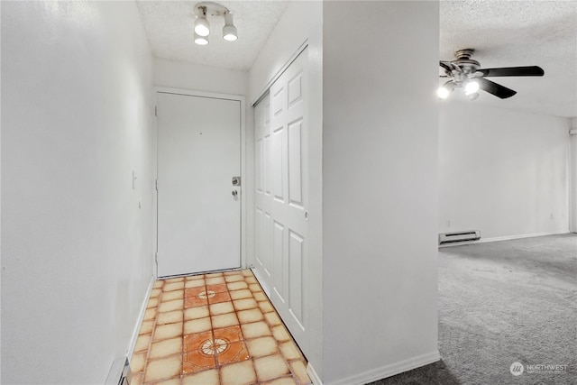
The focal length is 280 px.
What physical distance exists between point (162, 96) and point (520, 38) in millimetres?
3541

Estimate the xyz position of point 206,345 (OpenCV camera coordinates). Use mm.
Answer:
(-539, 1012, 1835)

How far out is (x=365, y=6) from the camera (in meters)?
1.45

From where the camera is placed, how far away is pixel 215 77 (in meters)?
3.14

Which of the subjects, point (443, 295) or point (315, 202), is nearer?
point (315, 202)

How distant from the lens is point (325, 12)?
1.37 m

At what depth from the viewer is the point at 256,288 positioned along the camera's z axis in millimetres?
2734

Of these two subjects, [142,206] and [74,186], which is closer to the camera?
[74,186]

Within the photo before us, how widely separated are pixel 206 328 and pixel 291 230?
971mm

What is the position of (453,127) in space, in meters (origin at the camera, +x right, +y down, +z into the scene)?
(2.83, -1.11, 4.75)

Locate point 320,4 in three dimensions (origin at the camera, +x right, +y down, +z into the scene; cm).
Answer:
(16, -94, 139)

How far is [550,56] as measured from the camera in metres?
2.97

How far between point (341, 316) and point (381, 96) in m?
1.19

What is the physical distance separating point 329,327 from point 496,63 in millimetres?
3531

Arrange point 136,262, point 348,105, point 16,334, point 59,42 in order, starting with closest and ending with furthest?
point 16,334
point 59,42
point 348,105
point 136,262

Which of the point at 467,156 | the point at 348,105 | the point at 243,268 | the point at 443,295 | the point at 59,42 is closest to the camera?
the point at 59,42

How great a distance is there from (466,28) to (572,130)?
5687 millimetres

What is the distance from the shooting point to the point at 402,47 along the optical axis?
1549mm

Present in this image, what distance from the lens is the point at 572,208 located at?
5.99 m

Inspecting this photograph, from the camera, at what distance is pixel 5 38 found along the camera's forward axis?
0.63 meters

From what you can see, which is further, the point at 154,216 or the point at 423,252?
the point at 154,216

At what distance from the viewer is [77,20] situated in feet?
3.22

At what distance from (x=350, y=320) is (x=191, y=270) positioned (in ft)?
7.10
